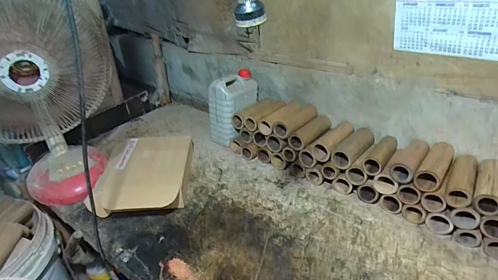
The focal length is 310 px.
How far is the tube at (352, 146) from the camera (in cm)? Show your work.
Endpoints: (334, 165), (371, 130)
True size ~ 14.5 cm
Apparent size = sqrt((371 - 334)**2 + (165 - 130)**2) = 51 px
Depth = focal length * true size / apparent size = 310 * 14.5 / 51 = 88.1 cm
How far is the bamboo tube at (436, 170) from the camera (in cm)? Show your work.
Endpoints: (446, 142), (422, 191)
True size ~ 13.5 cm
Apparent size = sqrt((446 - 422)**2 + (191 - 142)**2) = 55 px
Depth = focal length * true size / apparent size = 310 * 13.5 / 55 = 76.1 cm
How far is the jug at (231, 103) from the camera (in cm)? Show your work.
Endpoints: (228, 75), (228, 146)
True size ~ 25.2 cm
Apparent size = 146 - 75 = 71 px
Depth = focal length * true size / apparent size = 310 * 25.2 / 71 = 110.0 cm
